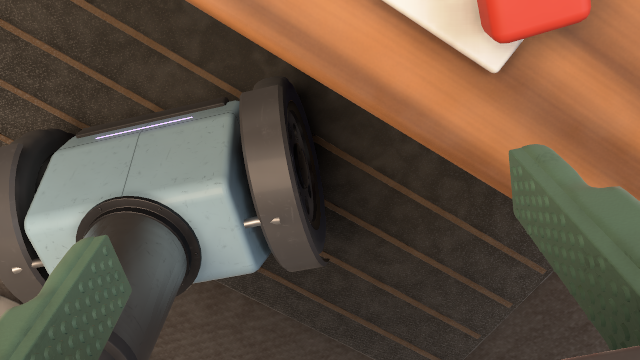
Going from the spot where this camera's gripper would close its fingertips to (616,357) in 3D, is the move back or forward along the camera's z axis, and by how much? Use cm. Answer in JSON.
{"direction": "back", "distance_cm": 9.2}

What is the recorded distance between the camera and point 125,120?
1015mm

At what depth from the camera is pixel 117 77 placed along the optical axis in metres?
1.110

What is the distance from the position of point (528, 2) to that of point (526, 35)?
18 mm

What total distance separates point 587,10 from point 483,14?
0.055 m

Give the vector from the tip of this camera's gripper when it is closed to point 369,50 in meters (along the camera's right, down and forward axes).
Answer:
(0.035, -0.098, 0.208)

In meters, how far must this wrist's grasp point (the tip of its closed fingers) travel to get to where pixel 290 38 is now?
0.232

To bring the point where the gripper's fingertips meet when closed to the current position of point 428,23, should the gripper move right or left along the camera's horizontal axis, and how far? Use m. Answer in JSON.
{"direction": "right", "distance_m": 0.071}

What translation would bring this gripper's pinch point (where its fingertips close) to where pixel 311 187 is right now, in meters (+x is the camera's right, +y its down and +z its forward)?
(-0.014, 0.003, 0.947)

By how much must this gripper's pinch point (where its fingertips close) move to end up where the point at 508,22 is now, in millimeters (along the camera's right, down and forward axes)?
(107, -99, 151)

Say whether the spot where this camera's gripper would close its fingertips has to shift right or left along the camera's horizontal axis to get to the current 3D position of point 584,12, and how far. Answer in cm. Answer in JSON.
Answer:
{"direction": "right", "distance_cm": 14.8}

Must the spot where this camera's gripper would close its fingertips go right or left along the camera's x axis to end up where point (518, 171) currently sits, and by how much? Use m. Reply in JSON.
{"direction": "right", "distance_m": 0.052}

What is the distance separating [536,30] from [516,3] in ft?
0.066

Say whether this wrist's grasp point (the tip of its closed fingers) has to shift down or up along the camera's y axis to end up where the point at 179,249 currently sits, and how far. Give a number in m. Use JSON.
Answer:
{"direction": "down", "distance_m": 0.093}

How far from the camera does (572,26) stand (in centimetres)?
34.9

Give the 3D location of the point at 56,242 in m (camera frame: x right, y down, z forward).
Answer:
(-0.418, 0.099, 0.865)

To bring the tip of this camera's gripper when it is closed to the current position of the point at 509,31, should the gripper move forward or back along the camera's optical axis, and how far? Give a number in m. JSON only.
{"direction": "forward", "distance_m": 0.153}

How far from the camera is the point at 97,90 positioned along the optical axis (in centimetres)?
112.4

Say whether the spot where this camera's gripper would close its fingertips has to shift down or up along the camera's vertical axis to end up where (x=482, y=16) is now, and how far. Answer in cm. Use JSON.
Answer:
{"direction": "up", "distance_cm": 10.9}

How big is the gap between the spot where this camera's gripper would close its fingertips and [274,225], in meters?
0.704
